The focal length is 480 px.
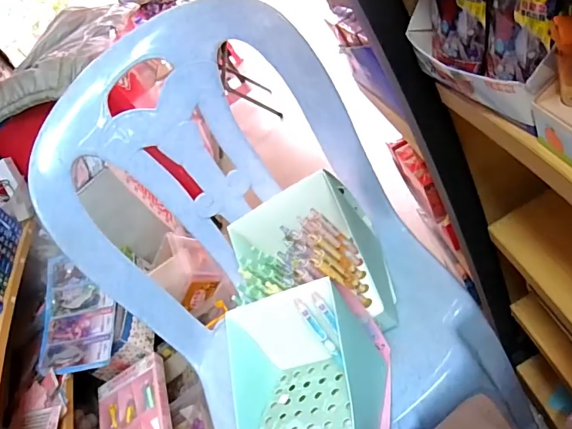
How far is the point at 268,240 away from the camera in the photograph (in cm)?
60.9

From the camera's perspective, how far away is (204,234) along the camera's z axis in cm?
73.4

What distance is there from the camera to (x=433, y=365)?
492 mm

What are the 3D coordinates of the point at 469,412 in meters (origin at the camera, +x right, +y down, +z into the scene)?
(0.374, 0.398, 0.856)

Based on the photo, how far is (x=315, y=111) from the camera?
0.658 m

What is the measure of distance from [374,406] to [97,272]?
1.403 feet

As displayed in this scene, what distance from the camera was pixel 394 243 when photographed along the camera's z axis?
667mm

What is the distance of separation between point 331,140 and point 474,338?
33.5 centimetres

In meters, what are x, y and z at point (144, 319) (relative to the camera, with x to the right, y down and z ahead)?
(-0.216, 0.150, 0.685)

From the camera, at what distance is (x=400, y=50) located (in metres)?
0.416

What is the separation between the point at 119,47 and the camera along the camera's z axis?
652 millimetres

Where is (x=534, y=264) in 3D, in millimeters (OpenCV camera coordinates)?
(259, 45, 449)

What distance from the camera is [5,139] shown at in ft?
4.559

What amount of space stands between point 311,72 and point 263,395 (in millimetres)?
421

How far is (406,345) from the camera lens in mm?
541
